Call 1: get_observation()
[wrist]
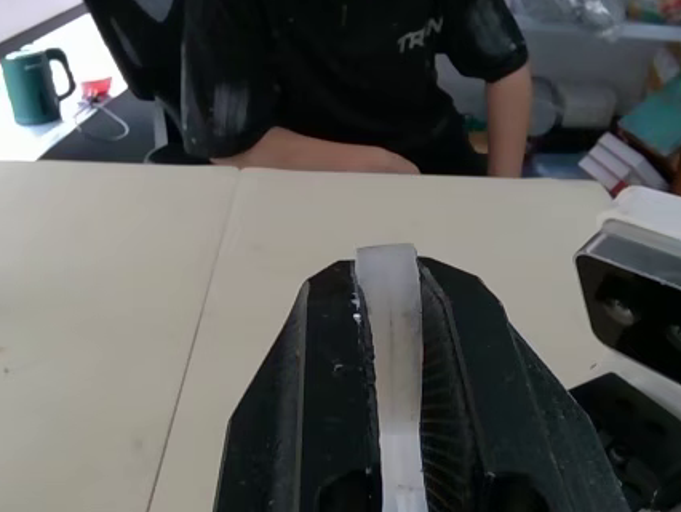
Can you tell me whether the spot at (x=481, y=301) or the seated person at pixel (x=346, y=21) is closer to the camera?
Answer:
the spot at (x=481, y=301)
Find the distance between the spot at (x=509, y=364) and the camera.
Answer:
7.0 cm
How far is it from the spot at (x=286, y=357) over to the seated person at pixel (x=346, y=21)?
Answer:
83.0 cm
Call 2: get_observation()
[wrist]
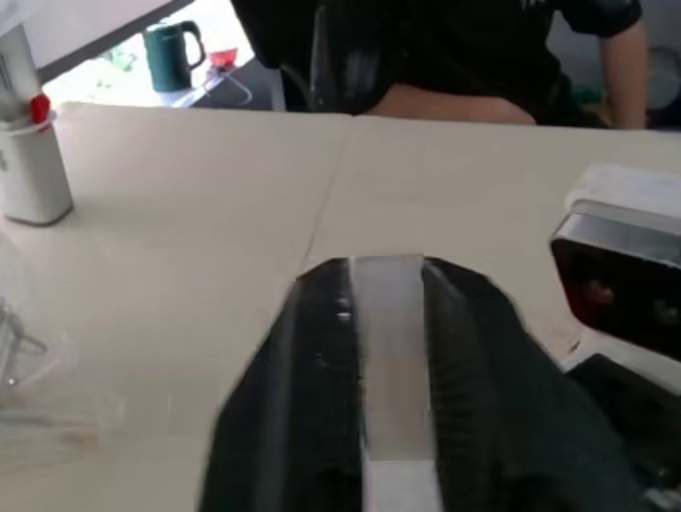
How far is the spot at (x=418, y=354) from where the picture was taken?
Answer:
9.1 cm
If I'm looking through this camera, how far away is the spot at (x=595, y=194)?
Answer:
16.7 cm
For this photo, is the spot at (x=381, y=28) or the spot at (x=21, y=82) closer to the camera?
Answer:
the spot at (x=21, y=82)
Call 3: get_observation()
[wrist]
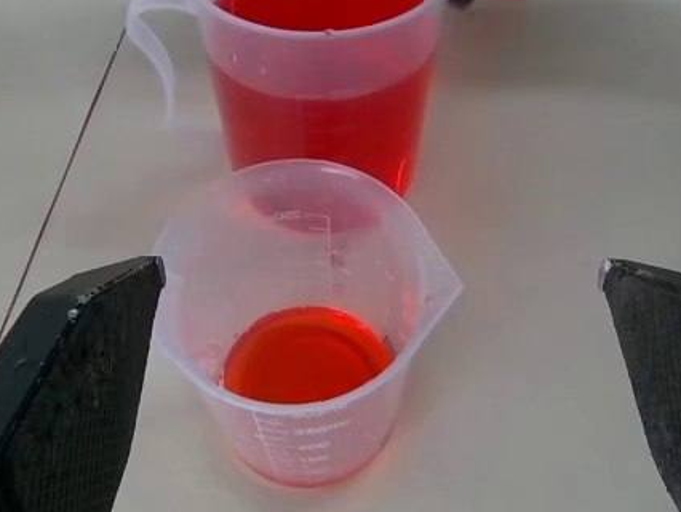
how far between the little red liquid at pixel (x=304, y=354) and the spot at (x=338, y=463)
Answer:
3.8 cm
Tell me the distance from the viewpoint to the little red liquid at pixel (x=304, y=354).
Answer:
22.1 cm
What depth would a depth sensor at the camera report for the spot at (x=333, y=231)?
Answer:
20.7 cm
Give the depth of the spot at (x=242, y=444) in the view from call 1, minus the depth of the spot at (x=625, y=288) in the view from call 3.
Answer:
-2.7 cm
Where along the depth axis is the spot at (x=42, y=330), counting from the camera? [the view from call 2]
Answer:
40.3 cm
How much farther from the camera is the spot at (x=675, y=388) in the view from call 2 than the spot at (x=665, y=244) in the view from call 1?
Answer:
2.9 cm
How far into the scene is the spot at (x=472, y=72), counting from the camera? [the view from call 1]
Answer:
94.5 cm
